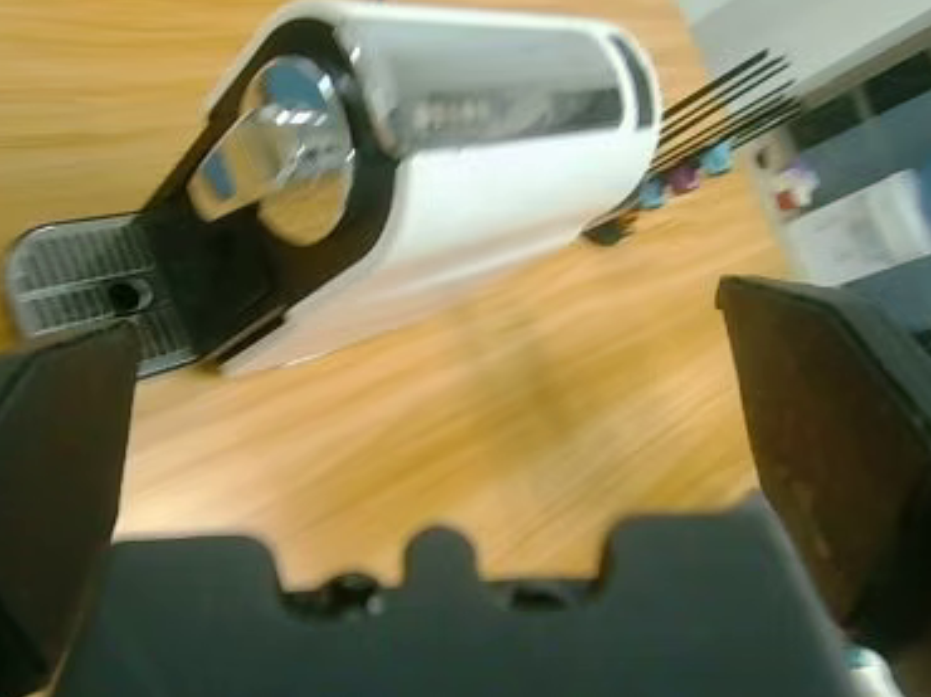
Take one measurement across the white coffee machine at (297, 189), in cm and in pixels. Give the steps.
Physical size ≈ 31.5 cm
Edges: (20, 331), (616, 27)
Size in pixels = √((616 - 20)² + (331 - 27)²) = 669 px
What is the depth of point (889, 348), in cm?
8.3
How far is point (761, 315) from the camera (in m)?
0.105
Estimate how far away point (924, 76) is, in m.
2.292
